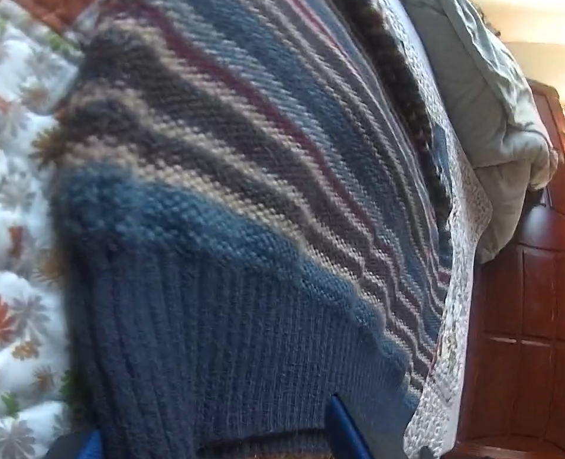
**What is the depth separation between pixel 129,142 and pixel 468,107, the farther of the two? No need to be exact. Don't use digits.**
Seven hundred seventy-five millimetres.

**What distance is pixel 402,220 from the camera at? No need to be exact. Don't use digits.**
Three hundred twenty-four millimetres.

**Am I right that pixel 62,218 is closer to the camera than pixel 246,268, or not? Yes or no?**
Yes.

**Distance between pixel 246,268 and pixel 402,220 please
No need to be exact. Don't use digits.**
Two hundred sixteen millimetres.

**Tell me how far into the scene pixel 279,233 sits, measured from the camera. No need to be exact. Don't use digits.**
One hundred seventy-three millimetres.

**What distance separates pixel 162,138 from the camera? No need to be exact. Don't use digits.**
One hundred seventeen millimetres.

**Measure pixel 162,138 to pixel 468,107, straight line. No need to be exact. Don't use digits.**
One thousand five millimetres.

